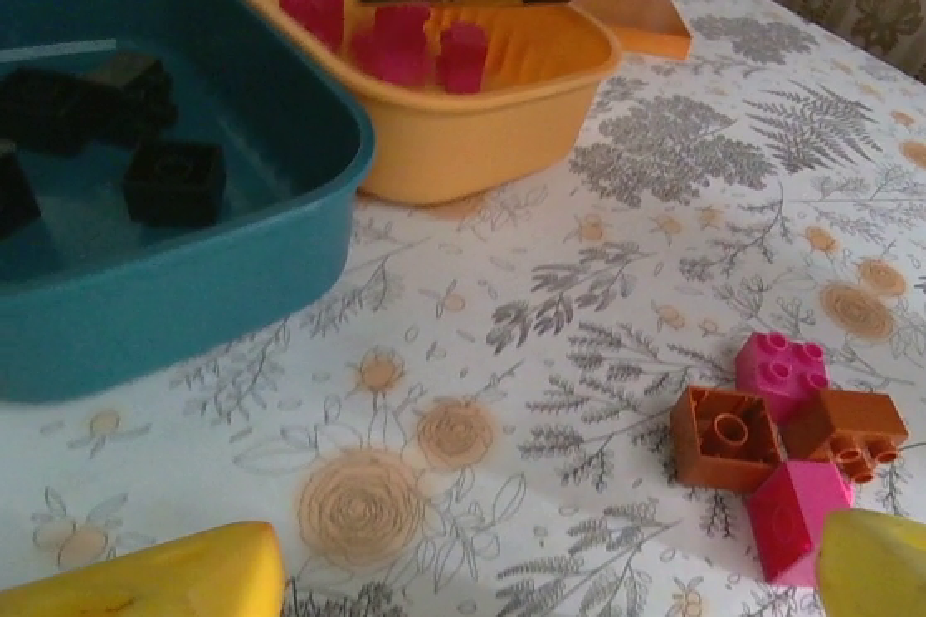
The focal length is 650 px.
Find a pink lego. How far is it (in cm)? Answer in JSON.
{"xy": [790, 506], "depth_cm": 21.1}
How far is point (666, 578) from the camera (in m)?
0.213
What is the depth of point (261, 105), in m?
0.299
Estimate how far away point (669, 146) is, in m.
0.403
